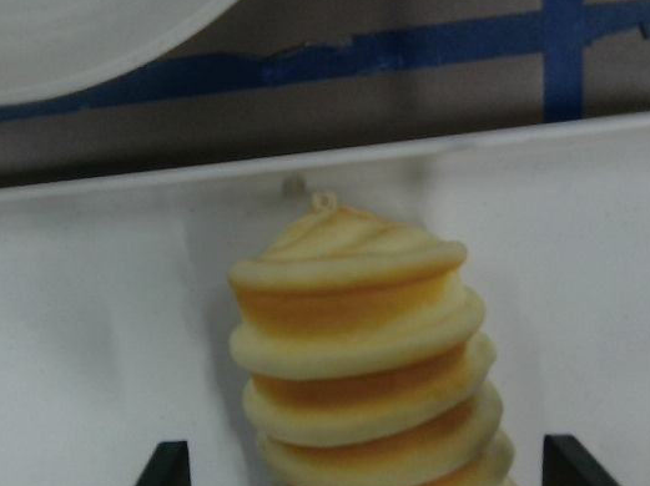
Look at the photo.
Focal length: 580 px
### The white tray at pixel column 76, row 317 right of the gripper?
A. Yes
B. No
B.

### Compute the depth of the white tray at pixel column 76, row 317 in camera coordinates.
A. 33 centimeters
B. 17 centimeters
B.

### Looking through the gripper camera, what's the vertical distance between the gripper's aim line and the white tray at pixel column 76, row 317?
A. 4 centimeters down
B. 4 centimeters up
B.

